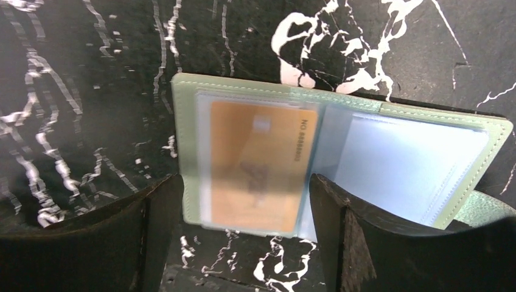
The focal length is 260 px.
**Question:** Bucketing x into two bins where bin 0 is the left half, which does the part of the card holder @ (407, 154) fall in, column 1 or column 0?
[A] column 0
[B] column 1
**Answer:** [B] column 1

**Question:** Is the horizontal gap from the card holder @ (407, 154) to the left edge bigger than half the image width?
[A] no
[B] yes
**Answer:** [B] yes

